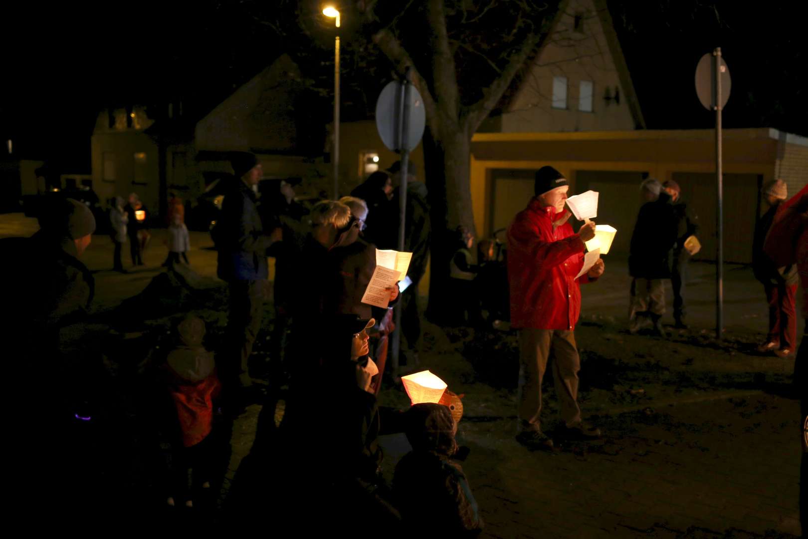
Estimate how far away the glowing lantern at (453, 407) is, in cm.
434.8
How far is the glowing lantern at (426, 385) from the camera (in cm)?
425.8
